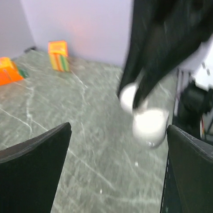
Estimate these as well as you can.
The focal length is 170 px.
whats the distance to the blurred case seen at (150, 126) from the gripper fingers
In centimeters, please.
4.1 cm
